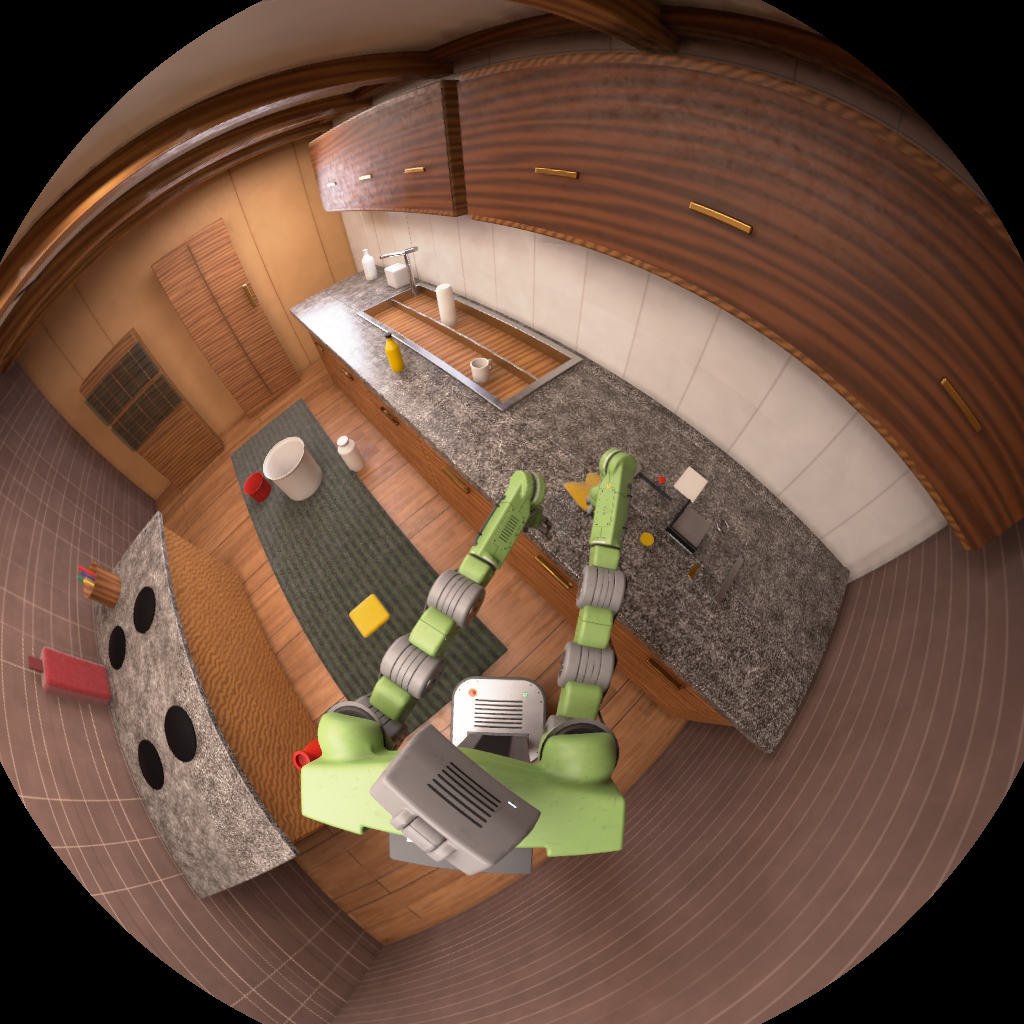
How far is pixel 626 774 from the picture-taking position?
1.446 m

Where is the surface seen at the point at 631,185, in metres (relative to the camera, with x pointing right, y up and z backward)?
(0.305, 0.835, -0.555)

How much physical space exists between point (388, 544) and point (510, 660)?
105.1 cm

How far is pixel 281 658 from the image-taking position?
1758 millimetres

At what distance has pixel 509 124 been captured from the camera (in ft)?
1.856

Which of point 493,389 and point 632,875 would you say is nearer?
point 632,875

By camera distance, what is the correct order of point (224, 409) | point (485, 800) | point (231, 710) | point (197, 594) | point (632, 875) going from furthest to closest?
1. point (224, 409)
2. point (197, 594)
3. point (231, 710)
4. point (632, 875)
5. point (485, 800)

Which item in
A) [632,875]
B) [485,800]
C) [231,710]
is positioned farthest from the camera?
[231,710]

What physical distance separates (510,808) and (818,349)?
103.4cm

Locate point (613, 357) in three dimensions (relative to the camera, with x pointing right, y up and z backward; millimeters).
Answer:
(477, 726, -1454)

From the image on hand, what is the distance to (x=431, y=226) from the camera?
1.601 meters

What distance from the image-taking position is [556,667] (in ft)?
5.803

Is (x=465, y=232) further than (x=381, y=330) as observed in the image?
No

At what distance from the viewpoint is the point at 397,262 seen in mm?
2153

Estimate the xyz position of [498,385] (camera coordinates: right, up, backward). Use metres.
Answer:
(-0.065, 0.606, -1.569)

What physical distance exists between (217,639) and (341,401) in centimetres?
229.9

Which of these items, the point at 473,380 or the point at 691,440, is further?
the point at 473,380

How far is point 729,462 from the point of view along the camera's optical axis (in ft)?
4.171

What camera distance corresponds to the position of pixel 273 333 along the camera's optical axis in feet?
7.966

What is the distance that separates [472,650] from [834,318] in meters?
2.048

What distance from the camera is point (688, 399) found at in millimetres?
1286

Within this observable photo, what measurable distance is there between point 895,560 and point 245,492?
3.977 meters

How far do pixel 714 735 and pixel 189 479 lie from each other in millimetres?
4720
